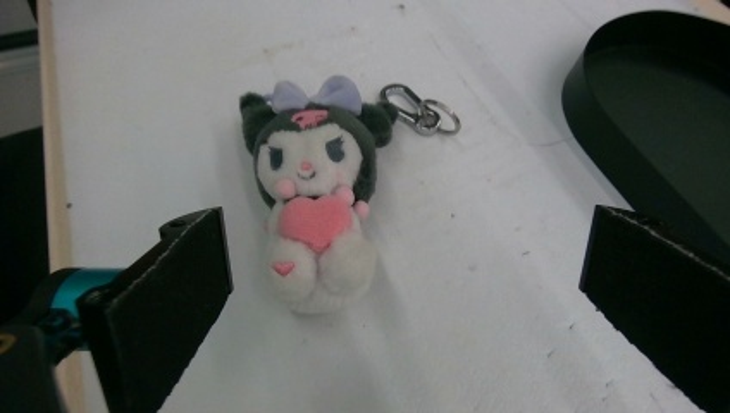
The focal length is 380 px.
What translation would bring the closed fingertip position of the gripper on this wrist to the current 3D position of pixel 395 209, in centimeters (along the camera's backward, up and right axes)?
(-10.4, 0.5, 0.9)

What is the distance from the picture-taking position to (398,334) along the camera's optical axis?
0.183 m

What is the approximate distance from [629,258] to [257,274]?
16.4cm

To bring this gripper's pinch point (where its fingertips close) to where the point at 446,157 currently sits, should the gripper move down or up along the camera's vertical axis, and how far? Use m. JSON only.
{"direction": "up", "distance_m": 0.037}

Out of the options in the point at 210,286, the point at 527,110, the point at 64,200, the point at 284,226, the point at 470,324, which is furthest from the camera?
the point at 527,110

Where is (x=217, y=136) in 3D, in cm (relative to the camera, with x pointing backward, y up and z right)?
(-23.6, 4.4, -9.3)

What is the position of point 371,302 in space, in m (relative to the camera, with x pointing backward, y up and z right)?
(-0.190, -0.049, 0.003)

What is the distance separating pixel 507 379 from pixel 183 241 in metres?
0.162

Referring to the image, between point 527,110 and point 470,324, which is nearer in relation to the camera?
point 470,324

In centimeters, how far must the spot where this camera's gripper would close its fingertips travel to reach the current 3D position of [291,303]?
6.9

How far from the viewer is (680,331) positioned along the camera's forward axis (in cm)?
6.8

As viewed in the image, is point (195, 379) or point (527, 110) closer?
point (195, 379)

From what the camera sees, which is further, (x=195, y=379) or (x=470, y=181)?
(x=470, y=181)

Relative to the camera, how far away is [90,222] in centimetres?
20.6

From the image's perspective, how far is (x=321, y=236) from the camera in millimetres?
152

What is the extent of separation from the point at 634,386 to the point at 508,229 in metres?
0.093

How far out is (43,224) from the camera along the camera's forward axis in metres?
0.212

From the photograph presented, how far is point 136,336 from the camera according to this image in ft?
0.197

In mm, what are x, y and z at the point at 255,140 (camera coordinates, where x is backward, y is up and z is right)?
(-192, 34, -56)

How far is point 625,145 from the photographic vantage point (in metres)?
0.215

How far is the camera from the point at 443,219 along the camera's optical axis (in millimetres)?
214

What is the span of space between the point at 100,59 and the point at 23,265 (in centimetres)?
15.3

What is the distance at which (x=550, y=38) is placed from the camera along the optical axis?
0.975 feet

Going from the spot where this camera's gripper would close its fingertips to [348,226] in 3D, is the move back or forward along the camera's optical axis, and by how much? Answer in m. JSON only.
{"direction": "forward", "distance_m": 0.045}

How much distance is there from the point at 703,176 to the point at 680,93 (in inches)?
2.90

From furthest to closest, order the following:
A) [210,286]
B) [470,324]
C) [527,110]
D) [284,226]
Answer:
[527,110] → [470,324] → [284,226] → [210,286]

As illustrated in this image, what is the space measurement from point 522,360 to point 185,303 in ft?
0.536
